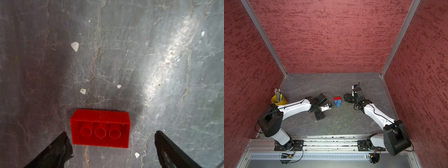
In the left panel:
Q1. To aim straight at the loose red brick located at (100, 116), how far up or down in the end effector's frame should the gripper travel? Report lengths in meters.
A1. up by 0.007 m

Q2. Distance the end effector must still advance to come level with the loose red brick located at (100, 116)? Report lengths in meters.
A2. about 0.018 m

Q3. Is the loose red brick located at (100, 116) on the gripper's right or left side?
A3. left

